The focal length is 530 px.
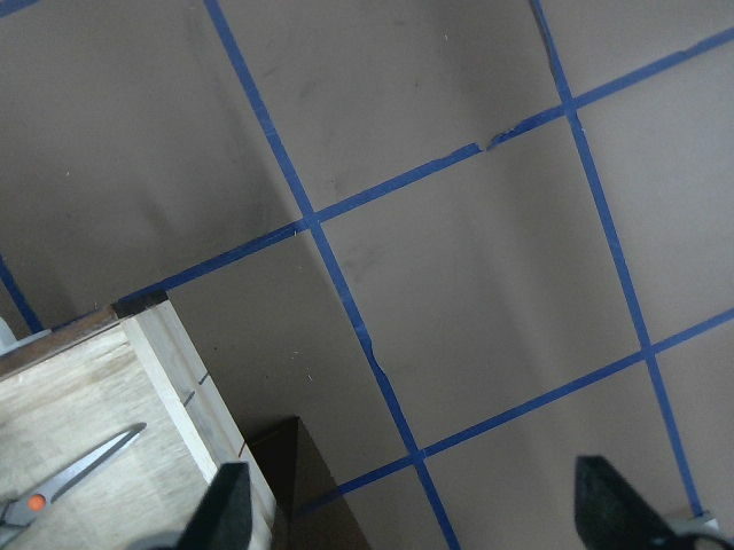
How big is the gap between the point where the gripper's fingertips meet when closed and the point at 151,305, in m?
0.21

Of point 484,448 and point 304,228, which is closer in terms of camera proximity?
point 304,228

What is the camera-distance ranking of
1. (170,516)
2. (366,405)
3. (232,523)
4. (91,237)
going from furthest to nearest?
(366,405), (91,237), (170,516), (232,523)

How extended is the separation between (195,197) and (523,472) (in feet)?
1.28

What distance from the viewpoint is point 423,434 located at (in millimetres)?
491

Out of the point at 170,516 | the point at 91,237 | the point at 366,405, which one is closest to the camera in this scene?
the point at 170,516

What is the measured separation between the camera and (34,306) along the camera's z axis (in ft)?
1.43

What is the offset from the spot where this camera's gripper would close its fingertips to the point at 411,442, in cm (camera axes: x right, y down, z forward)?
(2.7, 9.5, 33.1)

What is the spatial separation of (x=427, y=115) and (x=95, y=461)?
351 millimetres

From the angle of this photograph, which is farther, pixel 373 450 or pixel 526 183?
pixel 373 450

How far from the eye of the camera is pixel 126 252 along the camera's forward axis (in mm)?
435

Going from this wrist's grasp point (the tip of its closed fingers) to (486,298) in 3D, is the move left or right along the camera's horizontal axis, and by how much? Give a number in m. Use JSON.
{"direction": "right", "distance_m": 0.093}

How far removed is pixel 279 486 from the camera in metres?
0.38

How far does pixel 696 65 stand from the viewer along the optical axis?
0.46m

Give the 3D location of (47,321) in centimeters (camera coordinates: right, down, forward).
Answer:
(-26.5, 3.7, 43.9)

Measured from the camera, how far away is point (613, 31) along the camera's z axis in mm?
443

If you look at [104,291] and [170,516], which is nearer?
[170,516]

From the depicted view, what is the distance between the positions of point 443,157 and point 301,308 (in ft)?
0.58

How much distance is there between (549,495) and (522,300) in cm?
19.9

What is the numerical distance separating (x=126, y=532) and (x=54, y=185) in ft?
0.88

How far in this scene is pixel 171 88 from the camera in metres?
0.42

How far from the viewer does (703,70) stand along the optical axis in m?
0.46

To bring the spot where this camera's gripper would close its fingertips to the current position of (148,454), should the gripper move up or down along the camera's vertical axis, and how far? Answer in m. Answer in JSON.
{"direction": "down", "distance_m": 0.056}

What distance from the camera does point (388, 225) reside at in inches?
17.83

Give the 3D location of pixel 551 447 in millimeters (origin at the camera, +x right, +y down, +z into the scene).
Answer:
(174, 162, 507)

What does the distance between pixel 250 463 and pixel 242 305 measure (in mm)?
146

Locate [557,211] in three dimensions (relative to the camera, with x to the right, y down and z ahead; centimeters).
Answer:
(16.5, -5.8, 46.6)
